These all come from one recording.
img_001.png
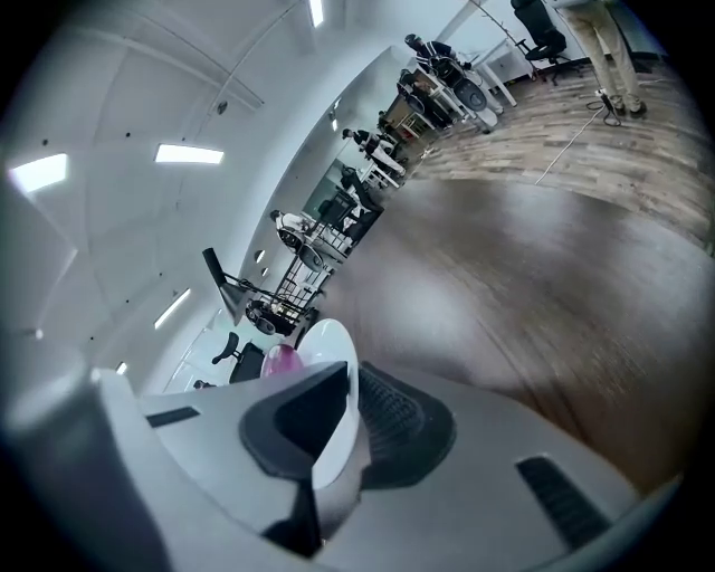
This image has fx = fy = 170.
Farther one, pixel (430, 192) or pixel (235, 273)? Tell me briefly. Pixel (235, 273).
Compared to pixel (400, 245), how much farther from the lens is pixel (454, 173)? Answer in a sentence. Pixel (454, 173) is farther by 1.19 meters.
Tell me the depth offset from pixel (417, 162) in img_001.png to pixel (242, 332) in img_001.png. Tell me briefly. by 1.34 meters
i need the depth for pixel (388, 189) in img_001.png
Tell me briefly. Looks like 3.43 meters.
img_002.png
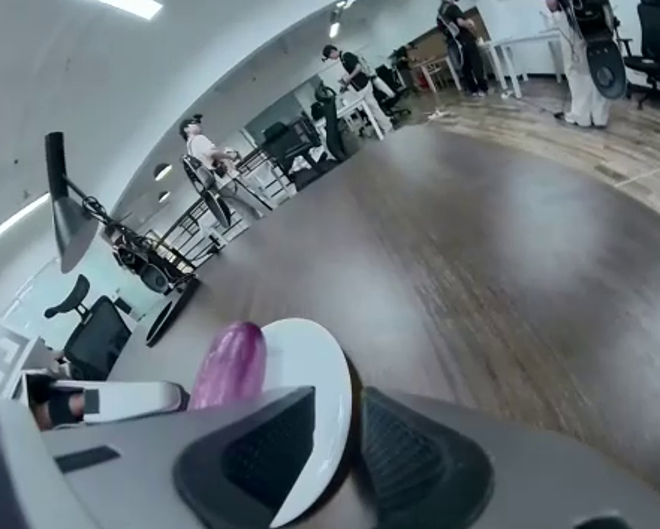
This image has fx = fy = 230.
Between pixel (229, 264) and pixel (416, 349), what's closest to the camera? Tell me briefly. pixel (416, 349)
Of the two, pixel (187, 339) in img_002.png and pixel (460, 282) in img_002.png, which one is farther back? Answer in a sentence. The more distant is pixel (187, 339) in img_002.png.
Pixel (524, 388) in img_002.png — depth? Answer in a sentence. Its depth is about 0.07 meters.
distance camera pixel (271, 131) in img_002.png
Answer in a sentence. It's about 2.53 meters away.
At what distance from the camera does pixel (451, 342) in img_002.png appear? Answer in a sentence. It's roughly 0.11 meters from the lens.
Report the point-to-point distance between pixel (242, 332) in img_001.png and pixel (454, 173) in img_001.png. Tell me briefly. Roughly 5.61 meters.
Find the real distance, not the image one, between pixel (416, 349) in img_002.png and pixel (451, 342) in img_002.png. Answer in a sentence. They're about 0.02 meters apart.
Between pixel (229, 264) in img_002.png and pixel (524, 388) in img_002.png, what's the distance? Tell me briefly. About 0.49 meters apart.
